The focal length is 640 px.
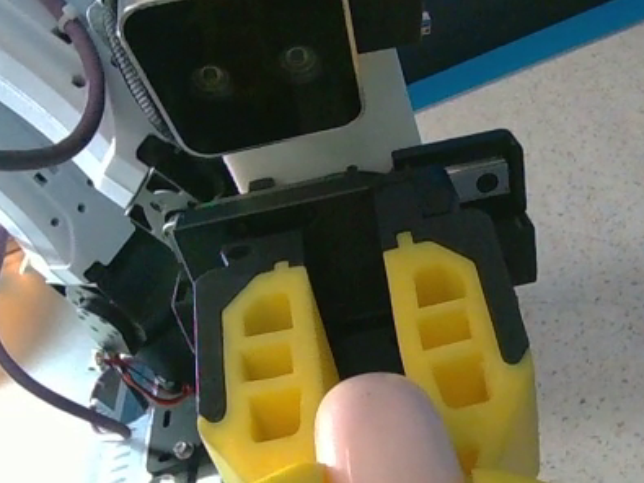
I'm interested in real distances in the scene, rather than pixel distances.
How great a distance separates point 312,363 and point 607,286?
357mm

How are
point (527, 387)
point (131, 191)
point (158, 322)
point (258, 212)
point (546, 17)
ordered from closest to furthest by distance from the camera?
point (527, 387), point (258, 212), point (131, 191), point (158, 322), point (546, 17)

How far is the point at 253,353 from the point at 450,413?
4.3 centimetres

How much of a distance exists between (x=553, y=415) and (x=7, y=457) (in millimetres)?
467

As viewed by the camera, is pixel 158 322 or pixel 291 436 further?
pixel 158 322

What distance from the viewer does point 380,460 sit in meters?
0.080

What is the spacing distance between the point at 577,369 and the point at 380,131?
0.944ft

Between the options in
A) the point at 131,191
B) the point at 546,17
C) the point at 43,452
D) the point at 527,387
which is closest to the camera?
the point at 527,387

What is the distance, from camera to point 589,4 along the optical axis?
69.6 cm

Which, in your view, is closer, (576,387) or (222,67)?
(222,67)

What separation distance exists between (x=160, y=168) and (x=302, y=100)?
17.5 centimetres

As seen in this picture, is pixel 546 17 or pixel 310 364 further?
pixel 546 17

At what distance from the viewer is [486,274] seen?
13.3 centimetres

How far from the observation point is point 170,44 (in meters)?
0.124

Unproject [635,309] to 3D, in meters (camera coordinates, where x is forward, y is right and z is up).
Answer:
(0.404, 0.209, -0.045)

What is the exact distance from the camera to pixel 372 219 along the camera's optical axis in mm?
163

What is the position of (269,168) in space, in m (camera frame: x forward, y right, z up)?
(0.176, -0.014, 0.020)

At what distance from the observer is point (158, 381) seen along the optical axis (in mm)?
500

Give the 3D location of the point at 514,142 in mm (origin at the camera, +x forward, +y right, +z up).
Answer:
(168, 52, 27)

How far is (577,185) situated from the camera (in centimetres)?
50.5

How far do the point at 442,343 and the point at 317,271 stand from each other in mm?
48

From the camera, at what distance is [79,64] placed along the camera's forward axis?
0.295 metres

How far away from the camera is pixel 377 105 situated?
16.9cm
